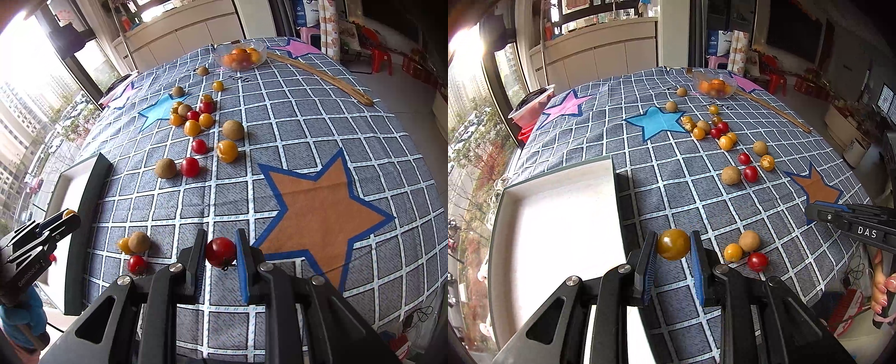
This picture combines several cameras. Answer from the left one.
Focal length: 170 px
Quick check: width of the red cherry tomato @ x=221, y=251?

It measures about 2.0 cm.

Find the distance between the red cherry tomato @ x=221, y=251 and the camera.

9.8 cm, roughly.

